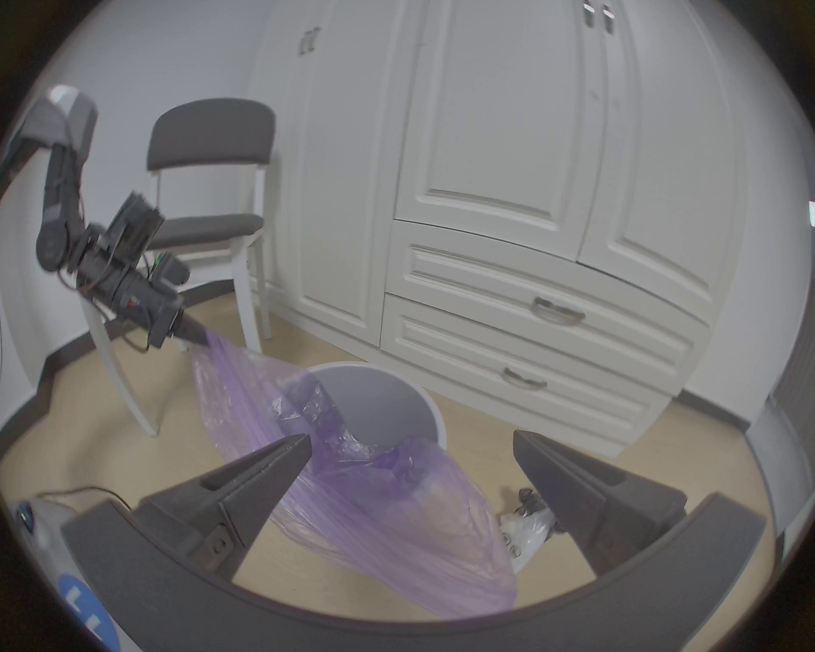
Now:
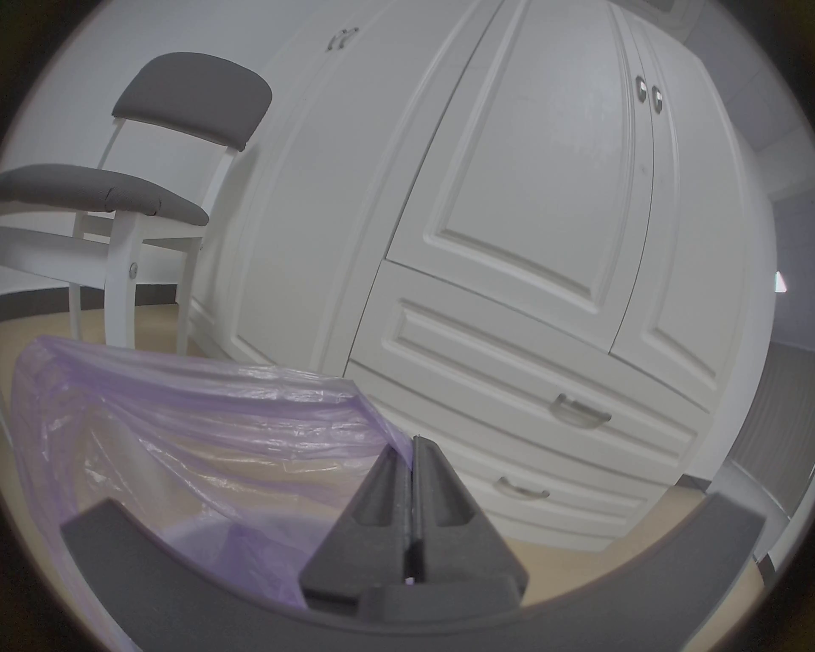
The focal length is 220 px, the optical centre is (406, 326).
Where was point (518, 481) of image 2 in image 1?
[519, 371]
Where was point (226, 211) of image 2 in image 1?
[270, 209]
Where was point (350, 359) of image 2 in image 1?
[386, 292]
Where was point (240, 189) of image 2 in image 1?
[275, 190]
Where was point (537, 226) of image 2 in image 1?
[498, 170]
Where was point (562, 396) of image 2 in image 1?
[538, 299]
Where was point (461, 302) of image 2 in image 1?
[450, 239]
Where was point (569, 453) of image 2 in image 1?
[556, 347]
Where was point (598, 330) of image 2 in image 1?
[563, 244]
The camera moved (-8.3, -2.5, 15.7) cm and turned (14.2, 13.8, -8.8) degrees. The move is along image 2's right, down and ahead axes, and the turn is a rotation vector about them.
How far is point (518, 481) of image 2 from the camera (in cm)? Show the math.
Match in image 1: (519, 371)
Lens distortion: too large to triangulate
Depth ≈ 32.9 cm
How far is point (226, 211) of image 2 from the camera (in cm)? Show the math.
Match in image 1: (270, 209)
Lens distortion: too large to triangulate
Depth ≈ 46.2 cm
